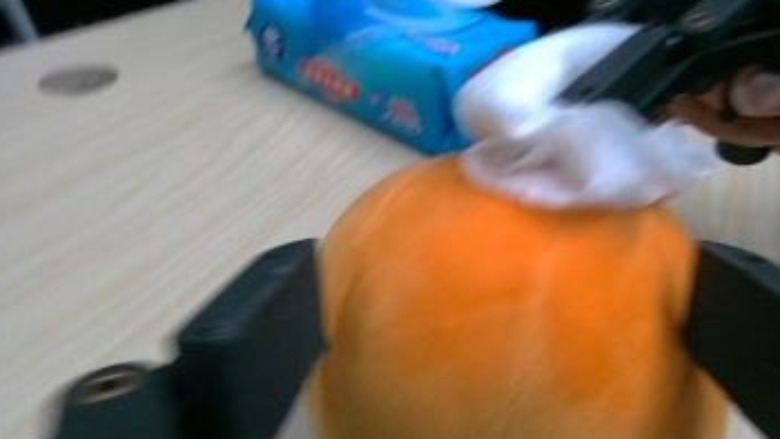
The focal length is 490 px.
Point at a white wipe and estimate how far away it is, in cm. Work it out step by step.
Location: (564, 154)
Edge pixels: (518, 50), (617, 206)
Size in the image = sqrt((617 - 518)^2 + (206 - 50)^2) = 185 px
Real size: about 4.2 cm
Depth = focal length * real size / size in the image = 490 * 4.2 / 185 = 11.1 cm
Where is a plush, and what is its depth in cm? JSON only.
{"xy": [509, 384], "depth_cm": 8.2}
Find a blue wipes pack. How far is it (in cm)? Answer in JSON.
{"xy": [377, 47], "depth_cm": 30.1}
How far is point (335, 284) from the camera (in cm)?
10.0
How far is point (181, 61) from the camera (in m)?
0.40
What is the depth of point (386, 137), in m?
0.33
